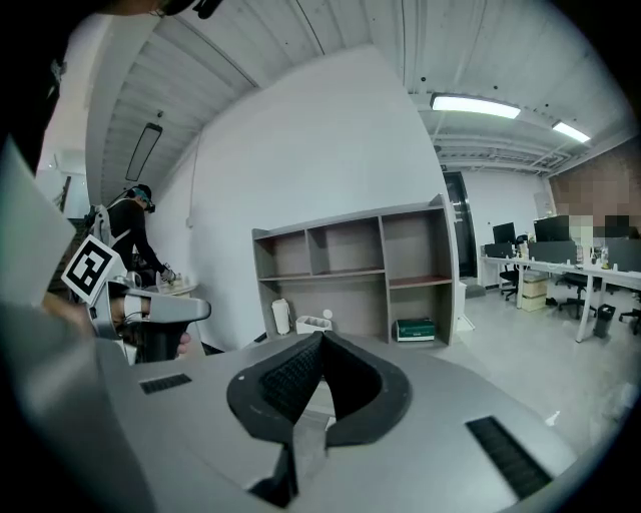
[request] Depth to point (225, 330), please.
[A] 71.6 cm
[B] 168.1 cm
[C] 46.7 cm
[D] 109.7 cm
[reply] D
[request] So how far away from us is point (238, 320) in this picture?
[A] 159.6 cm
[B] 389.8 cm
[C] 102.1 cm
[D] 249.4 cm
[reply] C
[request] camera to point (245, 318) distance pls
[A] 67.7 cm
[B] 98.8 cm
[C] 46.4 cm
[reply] B
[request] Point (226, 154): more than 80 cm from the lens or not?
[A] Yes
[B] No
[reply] A
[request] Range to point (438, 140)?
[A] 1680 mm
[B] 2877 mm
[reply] A
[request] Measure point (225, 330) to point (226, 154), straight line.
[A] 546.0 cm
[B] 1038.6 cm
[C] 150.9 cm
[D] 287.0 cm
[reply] C
